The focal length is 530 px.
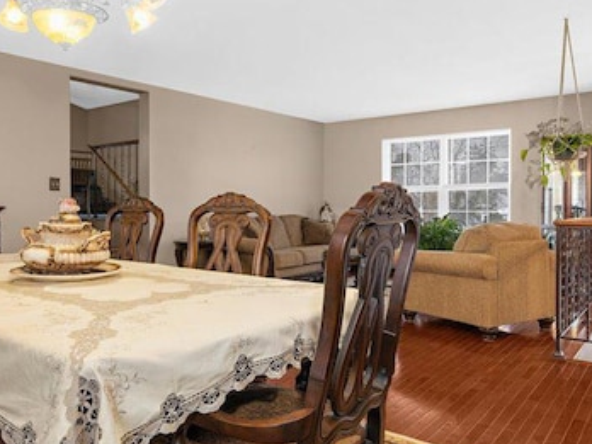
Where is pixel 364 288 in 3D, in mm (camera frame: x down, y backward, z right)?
(146, -1209, 146)

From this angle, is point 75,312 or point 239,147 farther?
point 239,147

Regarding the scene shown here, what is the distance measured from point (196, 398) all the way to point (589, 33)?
4.50 m

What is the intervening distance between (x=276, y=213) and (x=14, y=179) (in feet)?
12.8

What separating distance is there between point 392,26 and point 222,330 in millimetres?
3450

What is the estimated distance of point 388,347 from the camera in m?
1.44

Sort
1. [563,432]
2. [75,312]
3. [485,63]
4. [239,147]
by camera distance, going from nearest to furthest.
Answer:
[75,312] < [563,432] < [485,63] < [239,147]

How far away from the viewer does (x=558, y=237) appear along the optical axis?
157 inches

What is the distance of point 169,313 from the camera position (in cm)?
135

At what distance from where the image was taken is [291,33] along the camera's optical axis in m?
4.17

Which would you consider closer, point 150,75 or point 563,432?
point 563,432

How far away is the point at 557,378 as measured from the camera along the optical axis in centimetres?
345

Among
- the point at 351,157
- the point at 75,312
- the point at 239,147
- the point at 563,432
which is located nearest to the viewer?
the point at 75,312

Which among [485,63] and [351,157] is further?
[351,157]

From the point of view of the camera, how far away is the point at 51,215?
4761 millimetres

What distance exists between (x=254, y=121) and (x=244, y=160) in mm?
586

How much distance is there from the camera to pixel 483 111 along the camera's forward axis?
7267 mm

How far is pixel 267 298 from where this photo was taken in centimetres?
161

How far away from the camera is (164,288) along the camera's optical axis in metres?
1.74

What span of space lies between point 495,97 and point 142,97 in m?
4.26

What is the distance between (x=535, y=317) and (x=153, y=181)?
12.7ft

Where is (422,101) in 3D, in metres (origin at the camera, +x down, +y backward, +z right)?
(-1.51, -6.85, 1.53)

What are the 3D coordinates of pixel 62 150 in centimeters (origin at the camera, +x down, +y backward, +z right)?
(-67, -476, -221)
